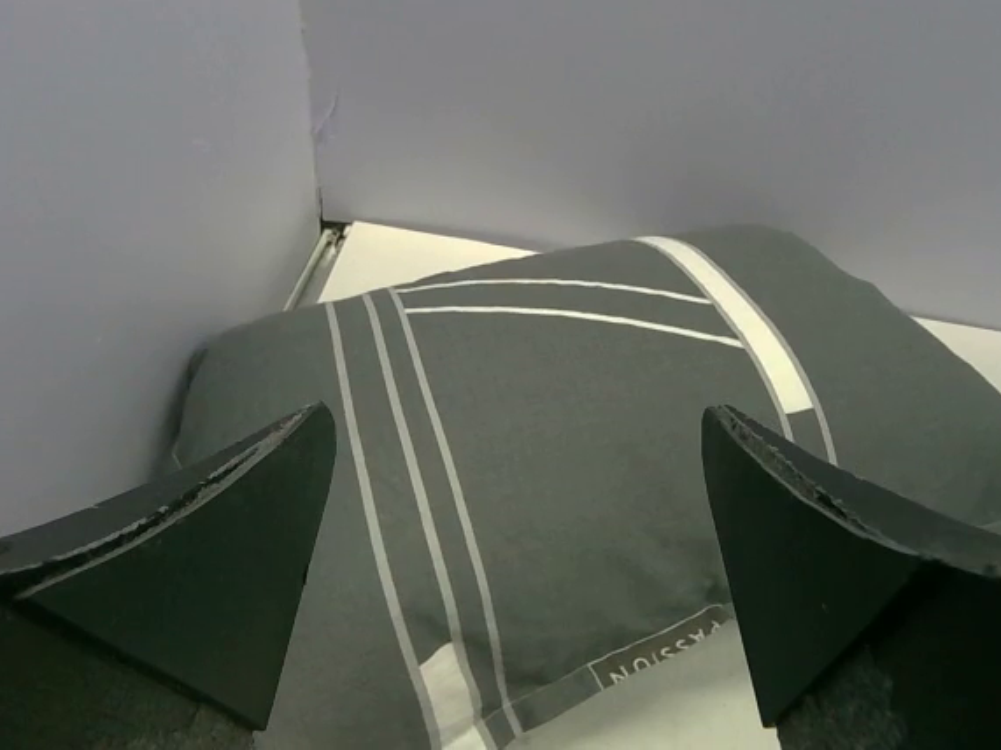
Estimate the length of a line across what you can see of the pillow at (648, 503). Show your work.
Physical size ≈ 33.7 cm
Endpoints: (579, 249), (688, 646)
Size in the image = √((688 − 579)² + (646 − 249)²) = 412 px
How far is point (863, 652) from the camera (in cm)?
7.6
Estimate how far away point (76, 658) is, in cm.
6.8
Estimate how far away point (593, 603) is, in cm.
42.7
